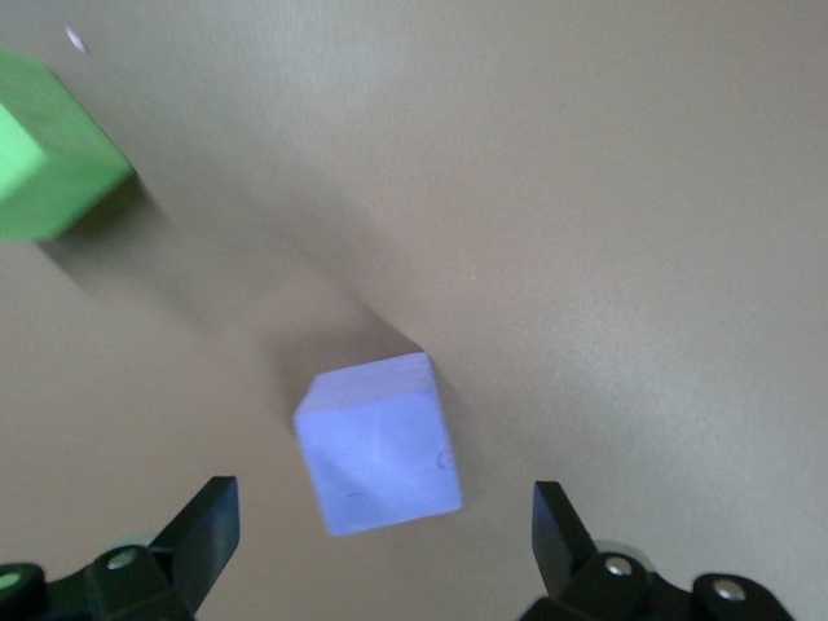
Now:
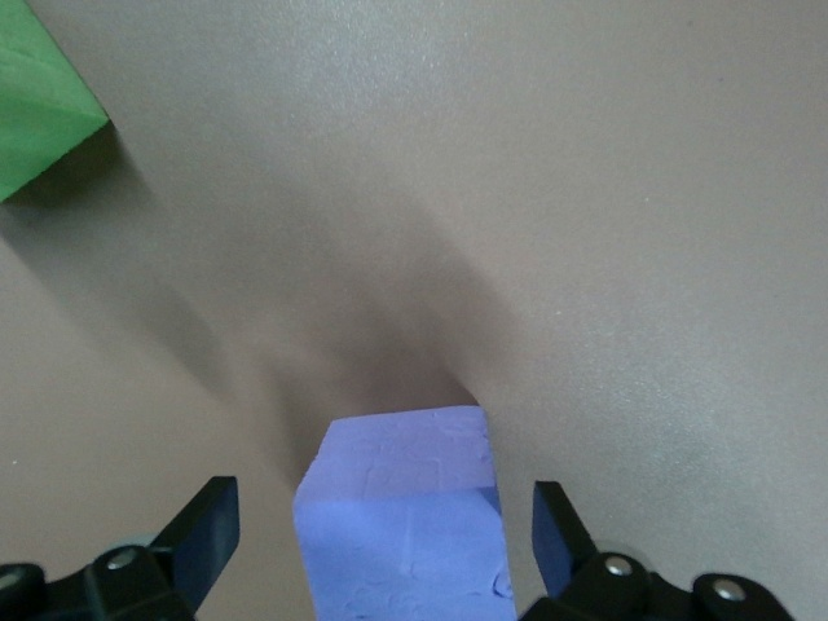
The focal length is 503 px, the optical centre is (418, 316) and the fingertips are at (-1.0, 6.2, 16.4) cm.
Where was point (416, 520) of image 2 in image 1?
[380, 420]
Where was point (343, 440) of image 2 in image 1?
[326, 383]
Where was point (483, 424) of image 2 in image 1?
[426, 361]
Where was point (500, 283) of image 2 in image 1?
[428, 260]
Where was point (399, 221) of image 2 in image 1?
[351, 221]
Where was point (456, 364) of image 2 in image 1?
[404, 323]
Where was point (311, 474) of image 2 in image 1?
[305, 402]
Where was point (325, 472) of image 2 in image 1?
[315, 400]
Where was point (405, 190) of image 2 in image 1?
[354, 199]
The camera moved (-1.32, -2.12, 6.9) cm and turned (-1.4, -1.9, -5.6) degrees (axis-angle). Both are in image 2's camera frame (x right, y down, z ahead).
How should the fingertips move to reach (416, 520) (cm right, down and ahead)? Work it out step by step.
Match in image 1: (380, 420)
Lens distortion: small
Without the rotation = (380, 420) rotated by (1.4, 1.9, 5.6) degrees = (388, 404)
Parallax in y = 404 - 520 = -116 px
Pixels from centre = 404 - 316 = 88 px
Depth = (focal length * move down - pixels from centre * move ahead) / parallax = (503 * (-2.12) - 88 * 6.9) / (-116) = (-1066.36 - 607.2) / (-116) = -1673.56 / (-116) = 14.4 cm
Right of the camera = (x - centre x) * depth / focal length = (416 - 418) * 14.4 / 503 = -0.1 cm
Down from the camera = (y - centre y) * depth / focal length = (520 - 316) * 14.4 / 503 = 5.8 cm
From the fingertips = (right, down, depth) - fingertips = (-0.1, 5.8, 14.4) - (-1.0, 6.2, 16.4) = (0.9, -0.4, -2.0) cm
If I closed now, would that point be between the fingertips? yes
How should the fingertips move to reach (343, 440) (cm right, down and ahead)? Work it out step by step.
Match in image 1: (326, 383)
Lens distortion: small
Without the rotation = (326, 383) rotated by (1.4, 1.9, 5.6) degrees = (338, 362)
Parallax in y = 362 - 440 = -78 px
Pixels from centre = 362 - 316 = 46 px
Depth = (focal length * move down - pixels from centre * move ahead) / parallax = (503 * (-2.12) - 46 * 6.9) / (-78) = (-1066.36 - 317.4) / (-78) = -1383.76 / (-78) = 17.7 cm
Right of the camera = (x - centre x) * depth / focal length = (343 - 418) * 17.7 / 503 = -2.6 cm
Down from the camera = (y - centre y) * depth / focal length = (440 - 316) * 17.7 / 503 = 4.4 cm
From the fingertips = (right, down, depth) - fingertips = (-2.6, 4.4, 17.7) - (-1.0, 6.2, 16.4) = (-1.6, -1.8, 1.3) cm
If I closed now, would that point be between the fingertips? no
